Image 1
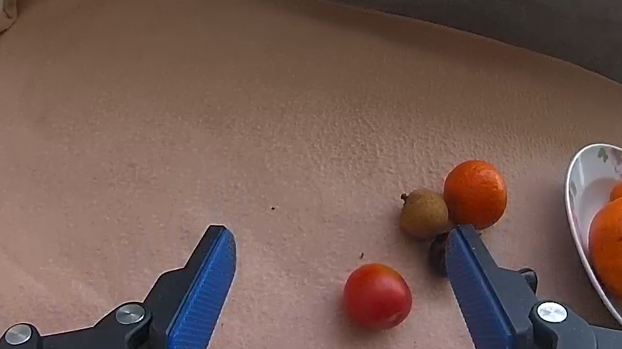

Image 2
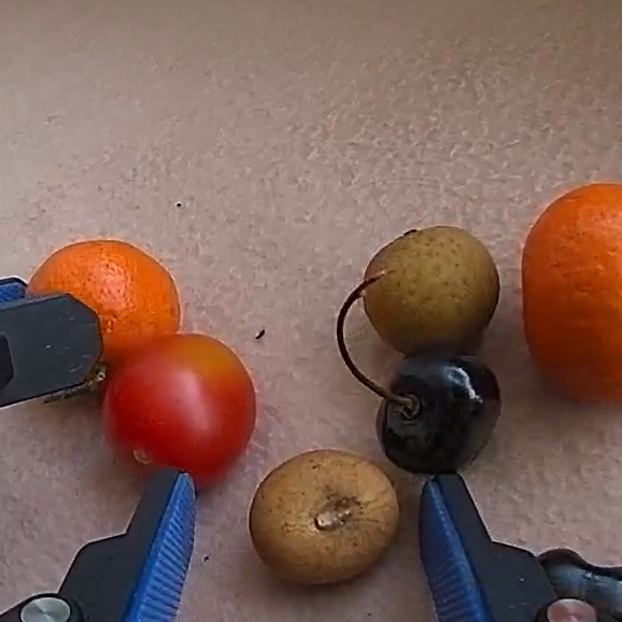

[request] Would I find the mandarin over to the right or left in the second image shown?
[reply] Left.
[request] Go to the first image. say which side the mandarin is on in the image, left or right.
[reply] Right.
